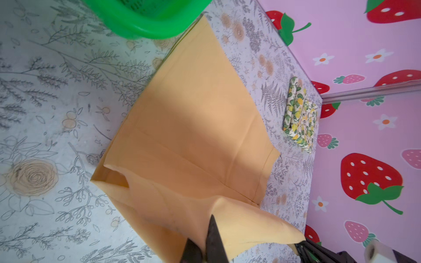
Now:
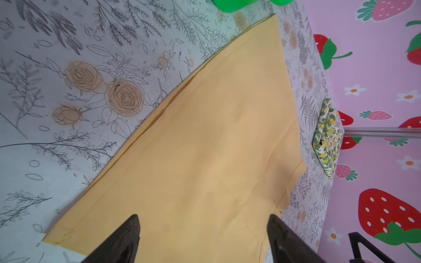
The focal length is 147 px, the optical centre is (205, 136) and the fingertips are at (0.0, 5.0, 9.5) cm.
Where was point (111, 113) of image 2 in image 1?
[20, 199]
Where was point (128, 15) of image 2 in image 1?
[4, 93]
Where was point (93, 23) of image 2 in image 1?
out of view
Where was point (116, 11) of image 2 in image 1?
out of view
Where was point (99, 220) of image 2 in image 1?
out of view
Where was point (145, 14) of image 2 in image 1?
[28, 83]
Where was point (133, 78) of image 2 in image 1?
[36, 154]
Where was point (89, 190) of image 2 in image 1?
out of view
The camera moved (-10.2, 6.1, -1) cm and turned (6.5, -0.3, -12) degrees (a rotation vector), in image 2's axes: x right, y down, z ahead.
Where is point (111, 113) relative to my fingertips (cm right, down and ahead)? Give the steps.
In image 1: (20, 199)
Lens distortion: small
With the camera's turn undone = (20, 199) rotated by (-6.5, 0.3, 12) degrees = (3, 177)
Disparity in x = 3 − 111 = -108 px
Pixels from centre = 3 − 205 = -202 px
Depth = (focal length × move right − pixels from centre × move ahead) / disparity = (147 × (-10.2) − (-202) × (-1)) / (-108) = (-1499.4 − 202) / (-108) = -1701.4 / (-108) = 15.8 cm
Right of the camera ≈ -10.1 cm
Down from the camera ≈ -2.3 cm
From the fingertips = (right, down, depth) − fingertips = (-10.1, -2.3, 15.8) − (0.0, 5.0, 9.5) = (-10.1, -7.3, 6.3) cm
If I closed now, would that point be between the fingertips? no
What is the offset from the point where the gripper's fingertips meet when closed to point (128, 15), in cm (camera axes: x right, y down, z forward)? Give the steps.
In image 1: (4, 93)
Lens distortion: small
With the camera's turn undone = (4, 93) rotated by (-6.5, 0.3, 12) degrees = (25, 72)
Disparity in x = 25 − 128 = -103 px
Pixels from centre = 25 − 205 = -180 px
Depth = (focal length × move right − pixels from centre × move ahead) / disparity = (147 × (-10.2) − (-180) × (-1)) / (-103) = (-1499.4 − 180) / (-103) = -1679.4 / (-103) = 16.3 cm
Right of the camera ≈ -8.5 cm
Down from the camera ≈ -12.6 cm
From the fingertips = (right, down, depth) − fingertips = (-8.5, -12.6, 16.3) − (0.0, 5.0, 9.5) = (-8.5, -17.6, 6.8) cm
If I closed now, would that point be between the fingertips? no
